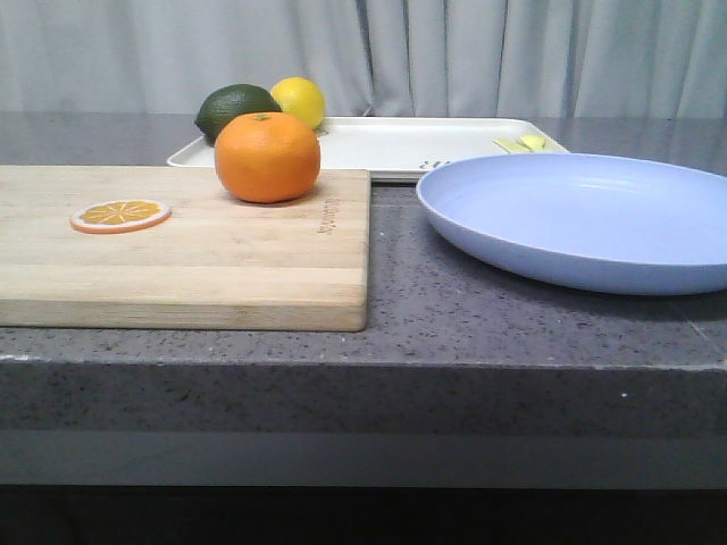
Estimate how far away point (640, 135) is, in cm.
85.9
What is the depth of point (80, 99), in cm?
83.0
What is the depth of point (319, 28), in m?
0.831
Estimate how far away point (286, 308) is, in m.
0.260
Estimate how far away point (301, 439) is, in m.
0.284
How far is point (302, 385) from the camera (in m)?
0.248
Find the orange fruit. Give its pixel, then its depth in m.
(261, 157), 0.362 m
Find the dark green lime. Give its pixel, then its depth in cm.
(225, 103), 58.4 cm
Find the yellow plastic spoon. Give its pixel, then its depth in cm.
(533, 142), 60.1 cm
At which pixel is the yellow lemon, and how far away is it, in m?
(297, 97), 0.638 m
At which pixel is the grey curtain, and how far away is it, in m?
(366, 58), 0.799 m
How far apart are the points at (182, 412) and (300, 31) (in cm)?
70.8
